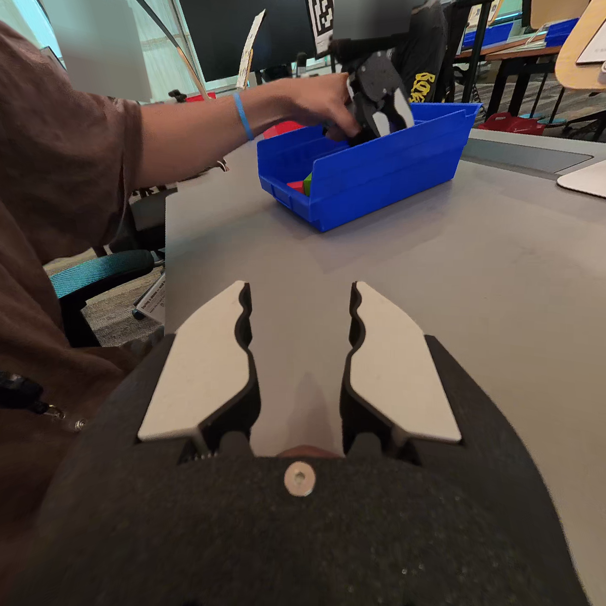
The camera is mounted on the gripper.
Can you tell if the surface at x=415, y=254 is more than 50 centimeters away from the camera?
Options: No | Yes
No
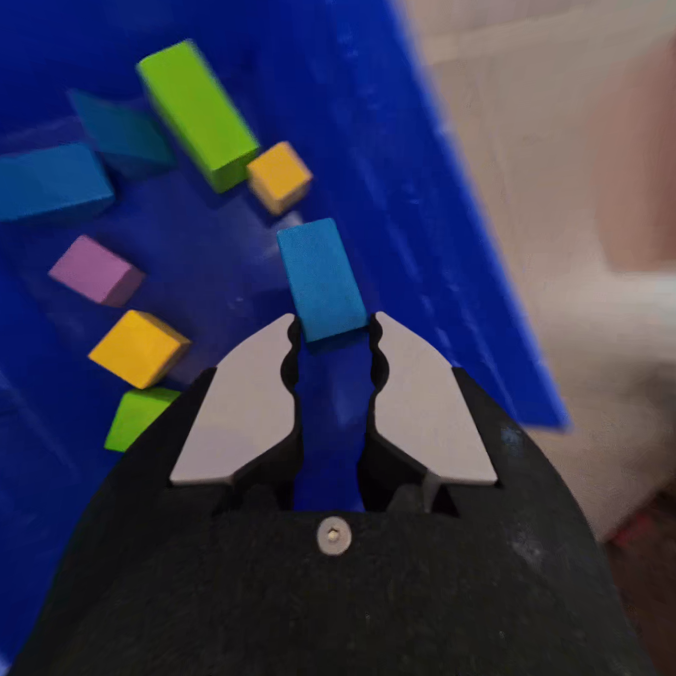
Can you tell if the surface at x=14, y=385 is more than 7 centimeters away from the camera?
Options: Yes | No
Yes
